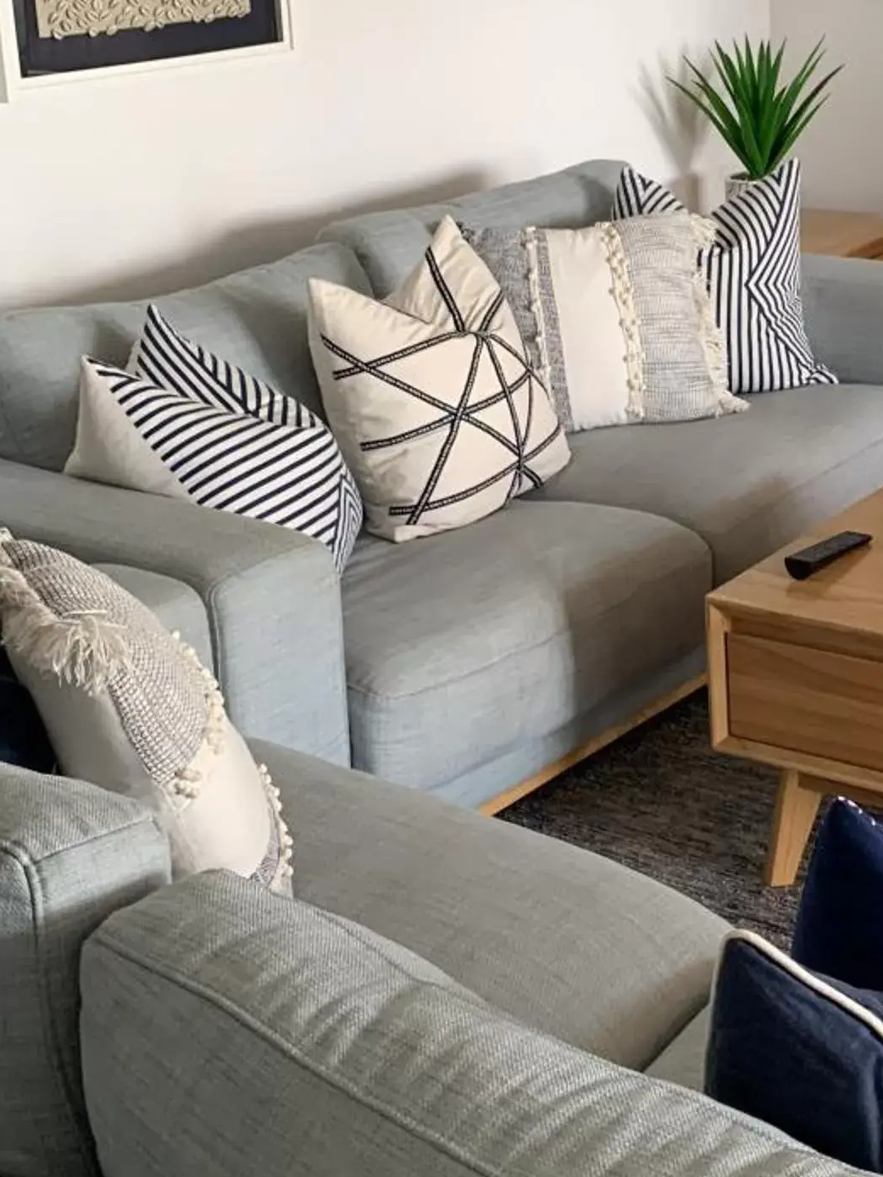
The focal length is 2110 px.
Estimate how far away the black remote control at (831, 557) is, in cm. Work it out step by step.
Edge pixels: (785, 572), (870, 534)
Actual size across the view ≈ 13.1 cm
Apparent size = √((870 − 785)² + (572 − 534)²) = 93 px
Depth = focal length × actual size / apparent size = 2110 × 13.1 / 93 = 297.2 cm
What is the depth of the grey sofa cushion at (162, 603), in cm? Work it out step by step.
Edge pixels: (96, 562), (214, 670)
Actual size across the view ≈ 19.2 cm
Apparent size = √((214 − 96)² + (670 − 562)²) = 160 px
Depth = focal length × actual size / apparent size = 2110 × 19.2 / 160 = 253.2 cm
